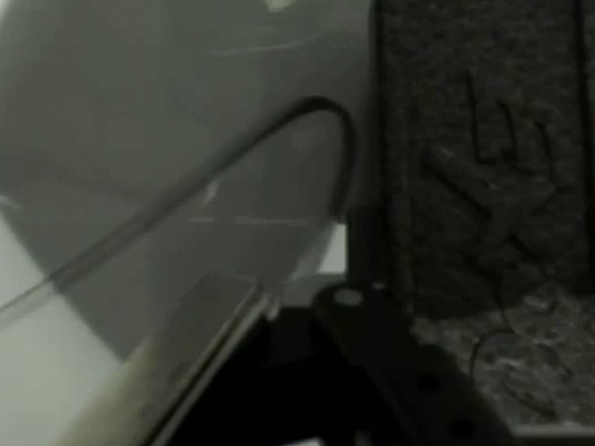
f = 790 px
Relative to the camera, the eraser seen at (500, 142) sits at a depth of 158 millimeters.
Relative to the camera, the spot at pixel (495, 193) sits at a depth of 156 millimeters.
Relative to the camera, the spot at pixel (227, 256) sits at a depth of 211 millimeters.
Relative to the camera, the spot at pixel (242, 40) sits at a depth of 209 millimeters.
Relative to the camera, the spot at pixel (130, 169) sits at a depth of 209 millimeters.
